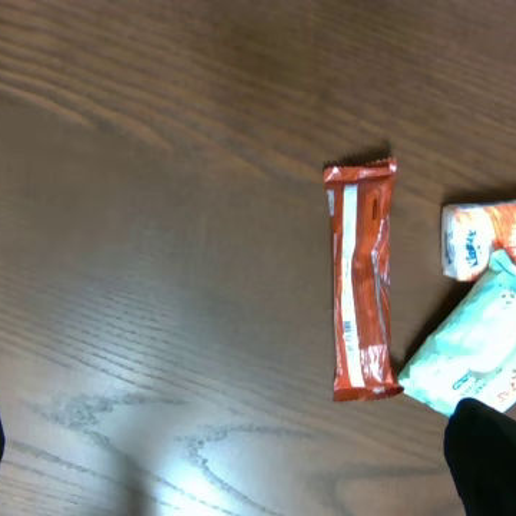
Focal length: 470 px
Q1. Would the hand remain short of the pale green packet following a 30 centimetres forward move along its axis? Yes or no?
A1. No

Q2. How far to the left or right of where the gripper is pointing is the pale green packet? Reply in plain English.
A2. I'd say 18.1 centimetres to the right.

Q3. What lateral offset do the fingertips have to make up to be aligned with the brown-orange snack bar near [360, 185]? Reply in plain English.
A3. 10.2 centimetres to the right or so.

Q4. If the gripper moves 10 centimetres in the direction it points, is it still short of the brown-orange snack bar near [360, 185], or not? Yes or no?
A4. Yes

